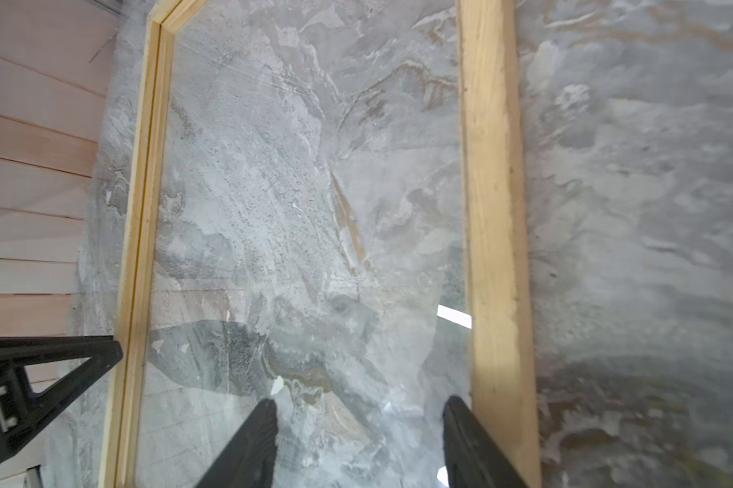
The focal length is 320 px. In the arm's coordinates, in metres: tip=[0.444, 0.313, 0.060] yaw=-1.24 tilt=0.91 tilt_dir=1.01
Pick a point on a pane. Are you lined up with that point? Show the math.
Pane: at (308, 270)
Spot straight below the gripper: (422, 385)
Offset right in the image ≈ -0.064 m
Offset up in the image ≈ 0.045 m
Image right, in the arm's axes = (cos(yaw), sin(yaw)) = (cos(-1.24), sin(-1.24)) = (0.325, -0.946)
Image up, in the arm's axes = (-sin(yaw), cos(yaw)) = (0.946, 0.325)
Move = offset right × image right + offset up × image up = -0.064 × (0.325, -0.946) + 0.045 × (0.946, 0.325) = (0.022, 0.075) m
New position = tip + move = (0.444, 0.313) + (0.022, 0.075) = (0.466, 0.388) m
Distance to move = √(0.022² + 0.075²) = 0.078 m
Lined up (within 0.02 m)? 0.078 ≥ 0.02, so no
